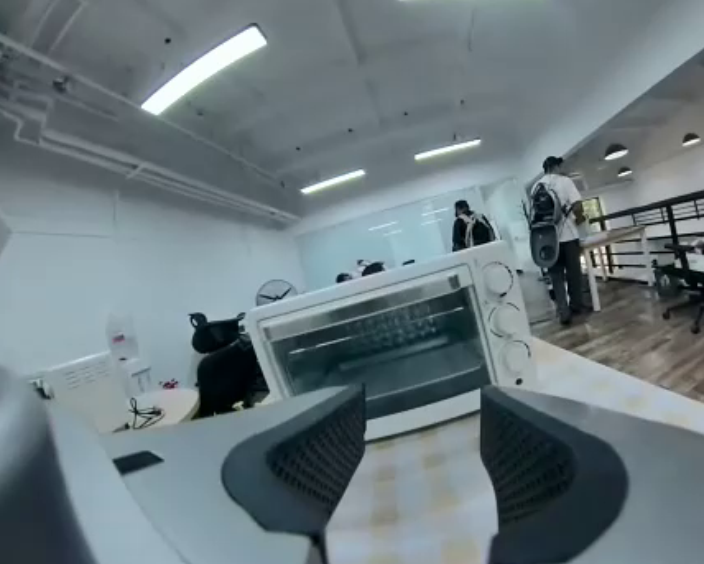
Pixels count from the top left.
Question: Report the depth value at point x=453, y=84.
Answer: approx. 3.34 meters

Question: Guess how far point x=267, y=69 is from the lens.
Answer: approx. 2.78 meters

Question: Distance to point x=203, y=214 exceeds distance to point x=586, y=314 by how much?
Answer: approx. 2.24 meters

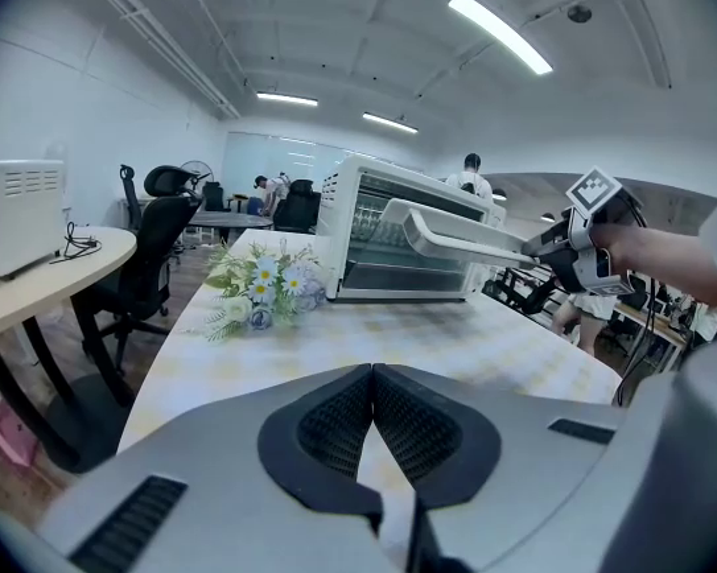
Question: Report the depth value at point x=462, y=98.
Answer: approx. 2.87 meters

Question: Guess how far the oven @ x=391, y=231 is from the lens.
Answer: approx. 0.37 meters

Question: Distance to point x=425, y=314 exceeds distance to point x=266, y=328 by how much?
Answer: approx. 0.14 meters

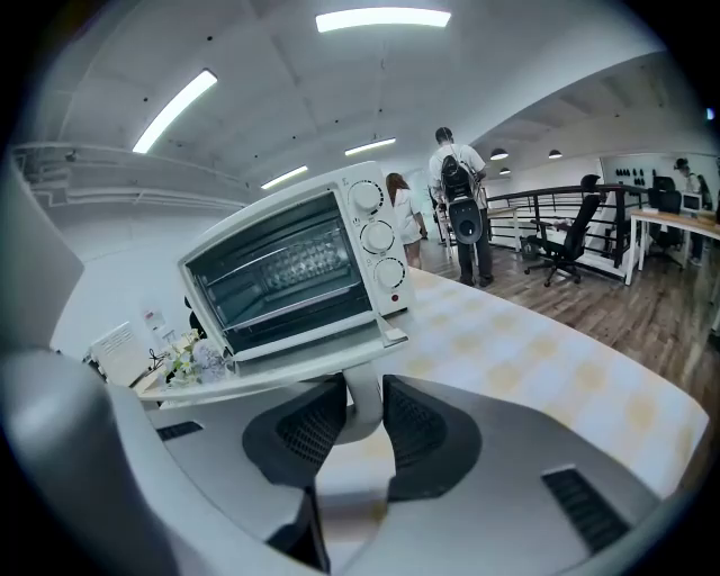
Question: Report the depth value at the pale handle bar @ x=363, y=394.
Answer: approx. 0.10 meters

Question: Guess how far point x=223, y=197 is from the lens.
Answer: approx. 3.17 meters

